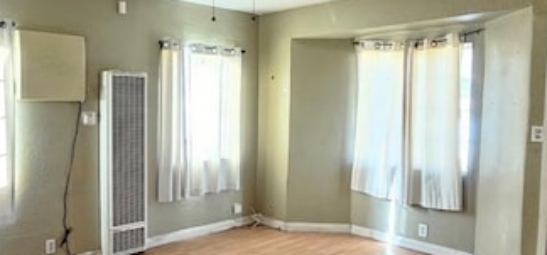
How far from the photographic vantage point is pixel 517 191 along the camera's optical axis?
142 inches

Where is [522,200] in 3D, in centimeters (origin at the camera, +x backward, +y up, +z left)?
(-353, -51, -171)

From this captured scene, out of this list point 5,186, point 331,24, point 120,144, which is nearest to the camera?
point 5,186

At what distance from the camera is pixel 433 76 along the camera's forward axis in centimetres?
449

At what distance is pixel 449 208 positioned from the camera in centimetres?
441

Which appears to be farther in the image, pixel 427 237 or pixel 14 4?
pixel 427 237

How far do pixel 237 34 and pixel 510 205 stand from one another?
2.99m

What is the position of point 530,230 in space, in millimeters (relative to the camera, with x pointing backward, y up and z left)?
(-3495, -707, -1745)

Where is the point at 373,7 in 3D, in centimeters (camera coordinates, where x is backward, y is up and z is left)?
(-435, 106, -87)

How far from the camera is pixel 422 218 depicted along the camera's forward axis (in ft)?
15.3

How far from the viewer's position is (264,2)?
15.5 feet

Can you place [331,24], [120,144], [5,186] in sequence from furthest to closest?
1. [331,24]
2. [120,144]
3. [5,186]

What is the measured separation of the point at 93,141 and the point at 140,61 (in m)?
0.85

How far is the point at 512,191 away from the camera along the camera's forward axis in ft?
12.0

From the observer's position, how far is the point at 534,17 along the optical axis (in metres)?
3.42

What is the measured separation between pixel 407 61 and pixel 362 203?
151cm

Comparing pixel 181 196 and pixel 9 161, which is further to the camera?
pixel 181 196

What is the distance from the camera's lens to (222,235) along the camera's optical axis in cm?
492

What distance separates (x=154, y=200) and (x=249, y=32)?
2.08 meters

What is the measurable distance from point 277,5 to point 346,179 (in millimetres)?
1946

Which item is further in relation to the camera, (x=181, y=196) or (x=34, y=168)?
(x=181, y=196)

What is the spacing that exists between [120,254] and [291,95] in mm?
2306

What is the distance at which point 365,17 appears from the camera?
4418 millimetres
